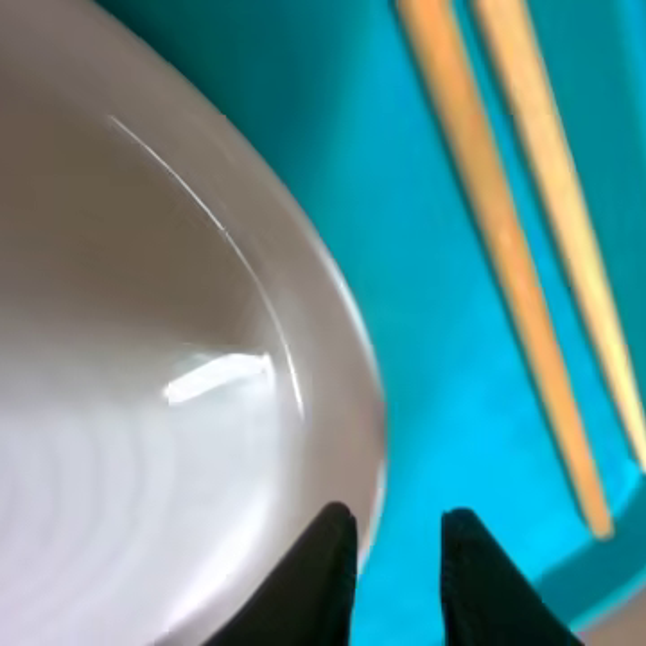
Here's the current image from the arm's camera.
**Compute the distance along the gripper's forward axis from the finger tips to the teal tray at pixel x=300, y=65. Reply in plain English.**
Along where the gripper points, the separation between its tips and the teal tray at pixel x=300, y=65 is 2.4cm.

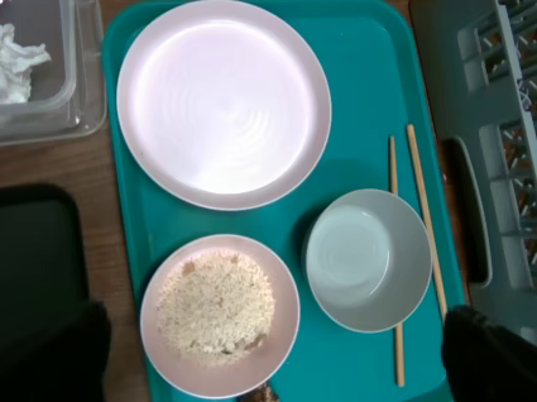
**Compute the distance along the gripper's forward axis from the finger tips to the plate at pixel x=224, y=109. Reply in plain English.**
Along where the gripper points, the separation between its tips and the plate at pixel x=224, y=109 is 28.6cm.

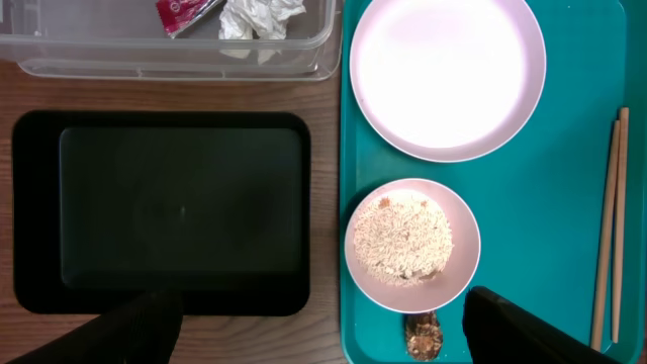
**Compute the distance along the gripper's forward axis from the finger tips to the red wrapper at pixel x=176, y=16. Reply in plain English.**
Along where the gripper points, the separation between its tips and the red wrapper at pixel x=176, y=16 is 25.8cm.

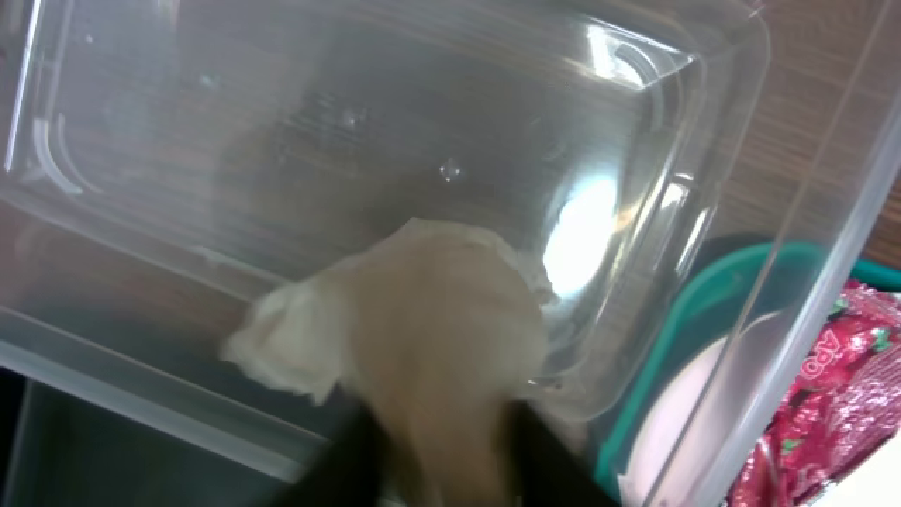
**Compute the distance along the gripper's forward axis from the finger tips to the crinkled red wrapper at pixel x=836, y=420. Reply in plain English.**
Along where the gripper points, the separation between its tips and the crinkled red wrapper at pixel x=836, y=420 is 5.9cm.

